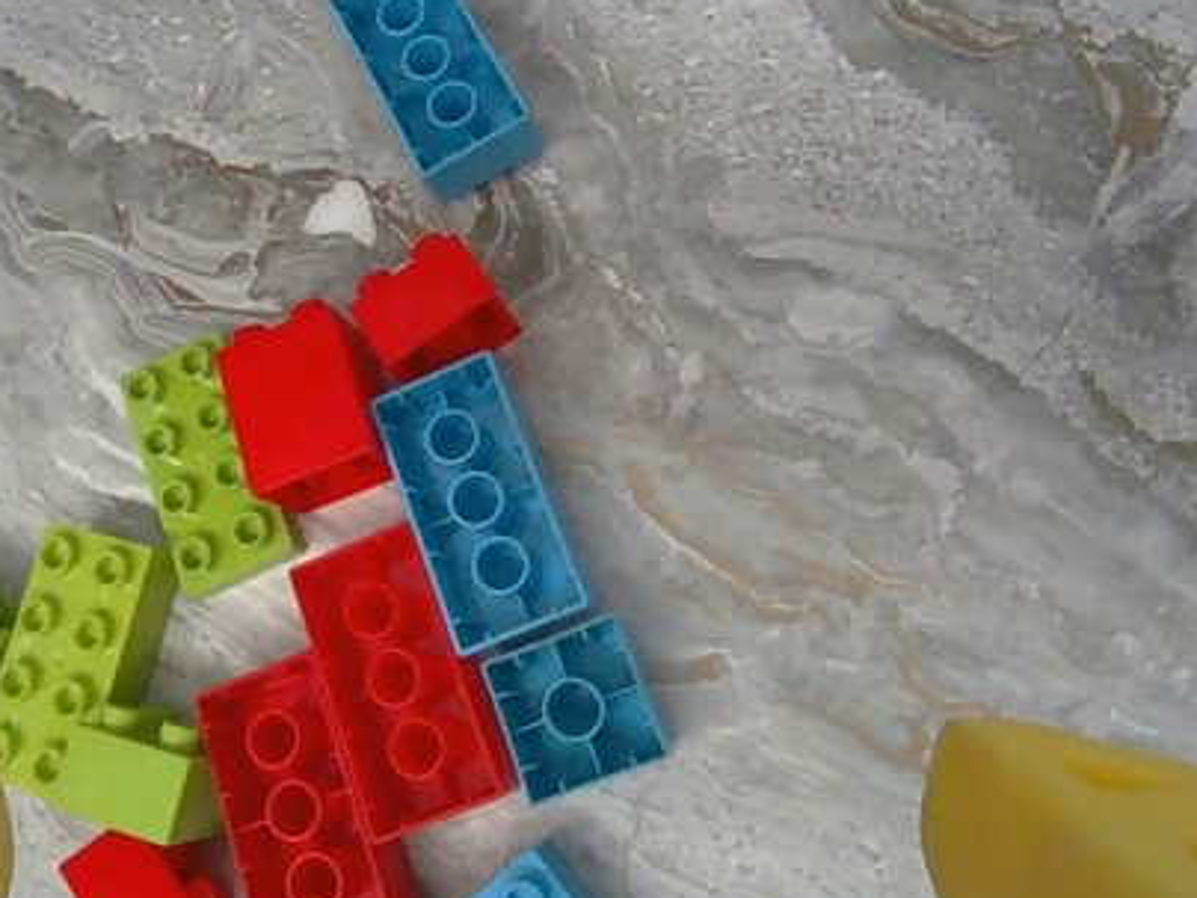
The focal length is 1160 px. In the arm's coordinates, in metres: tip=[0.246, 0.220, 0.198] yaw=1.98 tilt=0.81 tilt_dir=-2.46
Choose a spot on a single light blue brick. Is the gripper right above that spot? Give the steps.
Single light blue brick: pixel (434, 72)
Spot straight below the gripper: (686, 759)
Offset right in the image ≈ -0.051 m
Offset up in the image ≈ 0.175 m
Image right, in the arm's axes = (cos(yaw), sin(yaw)) = (cos(1.98), sin(1.98)) = (-0.398, 0.917)
Image up, in the arm's axes = (-sin(yaw), cos(yaw)) = (-0.917, -0.398)
Move = offset right × image right + offset up × image up = -0.051 × (-0.398, 0.917) + 0.175 × (-0.917, -0.398) = (-0.140, -0.116) m
Goal = tip + move = (0.246, 0.220) + (-0.140, -0.116) = (0.106, 0.104) m
Distance to move = √((-0.140)² + (-0.116)²) = 0.182 m
Lined up (within 0.02 m)? 0.182 ≥ 0.02, so no
